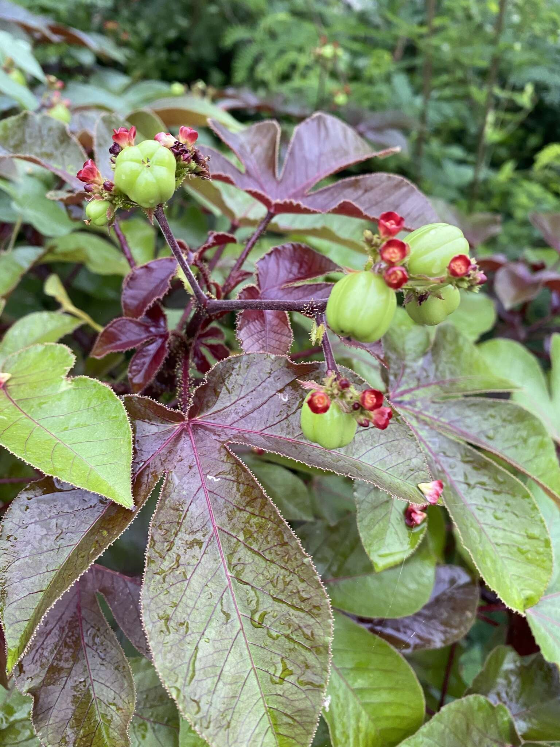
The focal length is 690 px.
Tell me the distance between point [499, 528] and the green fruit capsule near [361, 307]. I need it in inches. Around 2.5 inches.
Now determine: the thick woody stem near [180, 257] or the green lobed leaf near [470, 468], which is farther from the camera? The green lobed leaf.
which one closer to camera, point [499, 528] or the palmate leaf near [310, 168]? Point [499, 528].
